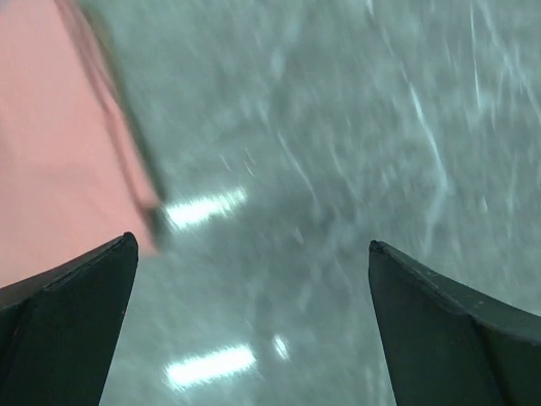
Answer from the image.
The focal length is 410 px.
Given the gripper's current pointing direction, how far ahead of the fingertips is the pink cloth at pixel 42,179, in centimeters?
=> 14.5cm.
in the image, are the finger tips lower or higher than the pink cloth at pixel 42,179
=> Lower.
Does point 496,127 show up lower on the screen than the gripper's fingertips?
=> No.
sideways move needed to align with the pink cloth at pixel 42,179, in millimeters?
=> Left: 185mm.
